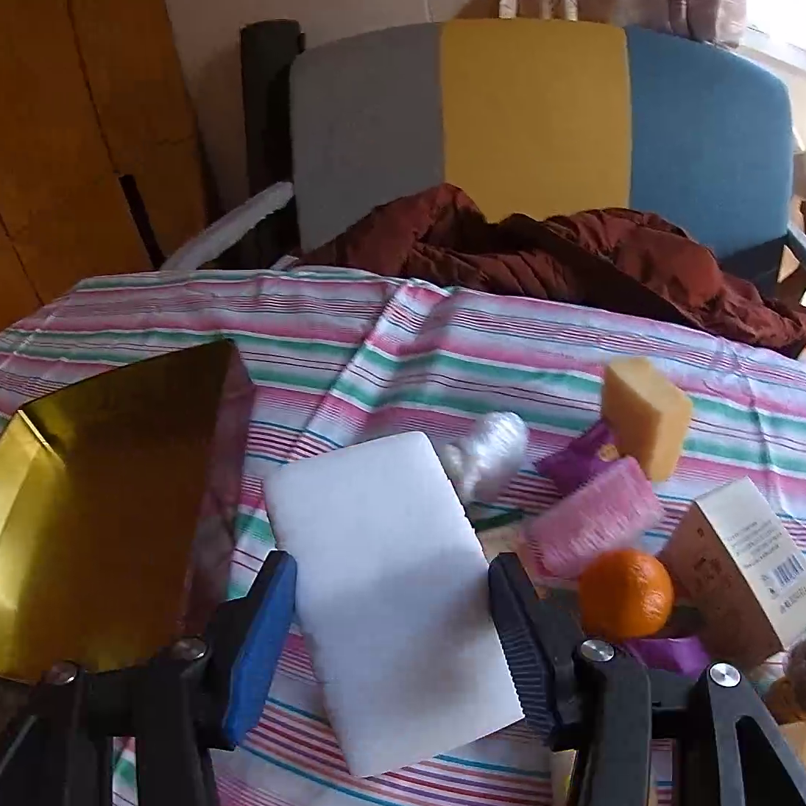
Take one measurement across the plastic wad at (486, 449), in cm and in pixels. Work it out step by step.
Actual size ≈ 3.9 cm
Edge pixels: (475, 427), (505, 486)
Apparent size = √((505 − 475)² + (486 − 427)²) = 66 px
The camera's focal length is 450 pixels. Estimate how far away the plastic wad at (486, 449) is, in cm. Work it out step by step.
Depth = focal length × actual size ÷ apparent size = 450 × 3.9 ÷ 66 = 26.6 cm
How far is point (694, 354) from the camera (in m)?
0.35
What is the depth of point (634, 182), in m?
0.68
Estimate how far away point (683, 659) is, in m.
0.16
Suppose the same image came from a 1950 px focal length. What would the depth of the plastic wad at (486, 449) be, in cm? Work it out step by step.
Depth = focal length × actual size ÷ apparent size = 1950 × 3.9 ÷ 66 = 115.2 cm
